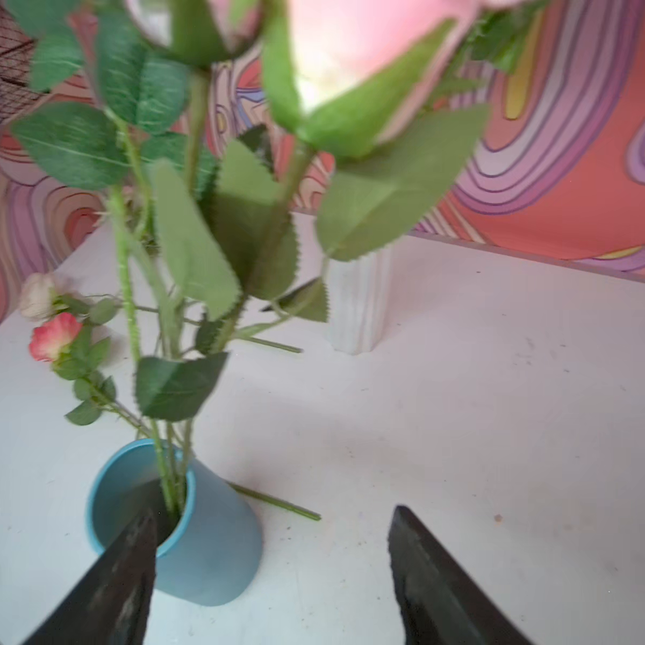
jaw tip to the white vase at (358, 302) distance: 37.1 centimeters.
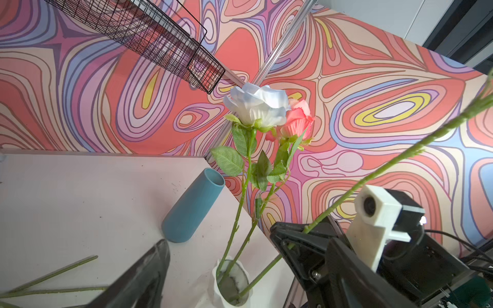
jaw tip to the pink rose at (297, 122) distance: 19.6 centimeters.
